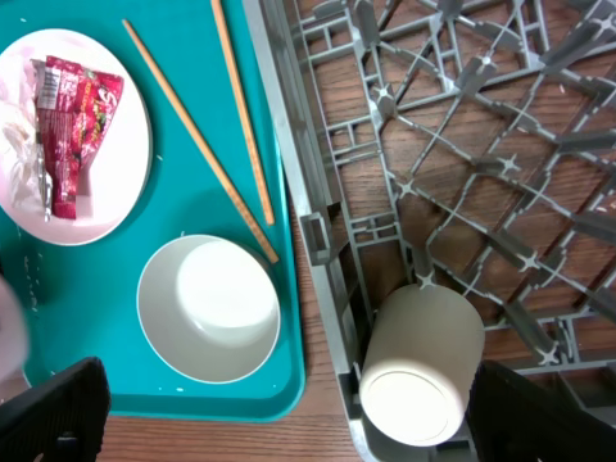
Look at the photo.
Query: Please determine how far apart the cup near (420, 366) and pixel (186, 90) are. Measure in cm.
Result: 27.2 cm
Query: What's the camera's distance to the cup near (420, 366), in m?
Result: 0.221 m
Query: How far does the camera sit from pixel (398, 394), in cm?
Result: 22.5 cm
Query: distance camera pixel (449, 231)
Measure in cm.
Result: 30.9 cm
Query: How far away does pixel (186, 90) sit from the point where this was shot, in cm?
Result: 33.8 cm
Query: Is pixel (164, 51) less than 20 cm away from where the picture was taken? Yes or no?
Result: no
